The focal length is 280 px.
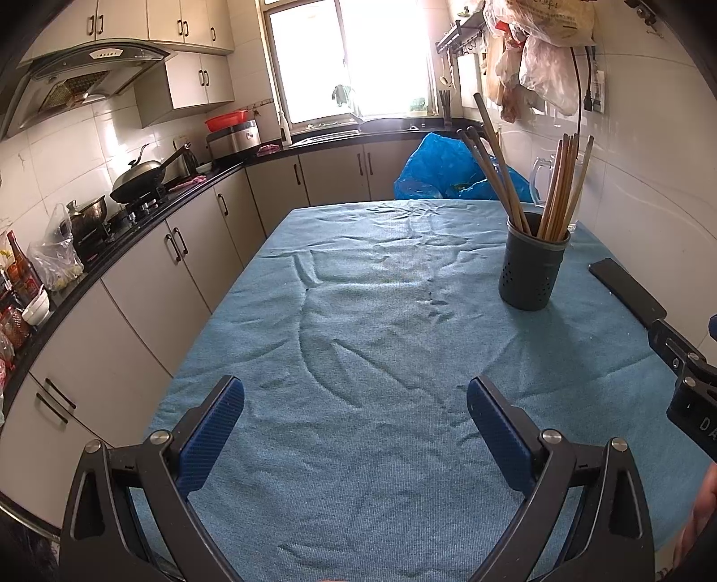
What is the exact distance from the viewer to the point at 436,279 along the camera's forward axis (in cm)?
36.5

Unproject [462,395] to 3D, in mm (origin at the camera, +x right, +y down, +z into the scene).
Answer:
(97, 89, 228)

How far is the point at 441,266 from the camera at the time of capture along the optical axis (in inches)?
15.37

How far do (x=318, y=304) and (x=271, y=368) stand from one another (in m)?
0.11

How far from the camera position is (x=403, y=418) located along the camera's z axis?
22.1 centimetres

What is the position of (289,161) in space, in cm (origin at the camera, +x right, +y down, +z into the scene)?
(-38.6, -79.9, 141.9)

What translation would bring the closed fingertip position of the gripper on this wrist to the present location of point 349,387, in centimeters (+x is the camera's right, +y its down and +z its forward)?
(-0.6, 5.0, 12.3)

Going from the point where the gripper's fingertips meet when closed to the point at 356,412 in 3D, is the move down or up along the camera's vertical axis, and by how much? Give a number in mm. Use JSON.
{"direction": "down", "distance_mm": 67}

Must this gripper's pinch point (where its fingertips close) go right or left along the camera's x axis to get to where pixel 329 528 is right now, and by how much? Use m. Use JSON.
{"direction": "left", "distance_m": 0.019}

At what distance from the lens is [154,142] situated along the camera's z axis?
1.20m

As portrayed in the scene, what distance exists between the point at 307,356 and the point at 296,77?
7.257ft

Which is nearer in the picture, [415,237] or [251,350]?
[251,350]

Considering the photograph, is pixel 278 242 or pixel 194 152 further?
pixel 194 152

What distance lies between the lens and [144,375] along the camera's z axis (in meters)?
0.74

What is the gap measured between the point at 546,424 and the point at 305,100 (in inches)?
90.70

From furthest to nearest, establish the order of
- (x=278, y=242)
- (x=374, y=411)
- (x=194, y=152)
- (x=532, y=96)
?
(x=194, y=152) > (x=532, y=96) > (x=278, y=242) > (x=374, y=411)

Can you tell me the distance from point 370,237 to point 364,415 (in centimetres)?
33.3

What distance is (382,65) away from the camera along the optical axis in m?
1.45

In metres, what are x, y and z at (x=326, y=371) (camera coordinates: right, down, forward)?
(-0.030, 0.073, 0.272)

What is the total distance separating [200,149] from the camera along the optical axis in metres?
1.63

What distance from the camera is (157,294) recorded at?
2.772 feet

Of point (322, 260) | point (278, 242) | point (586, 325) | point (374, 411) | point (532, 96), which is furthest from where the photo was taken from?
point (532, 96)

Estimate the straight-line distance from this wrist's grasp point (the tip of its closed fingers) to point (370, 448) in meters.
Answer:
0.12

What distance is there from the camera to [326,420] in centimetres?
22.8

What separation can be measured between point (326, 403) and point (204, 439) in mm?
179

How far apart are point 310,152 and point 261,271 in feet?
4.00

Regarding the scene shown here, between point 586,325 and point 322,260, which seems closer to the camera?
point 586,325
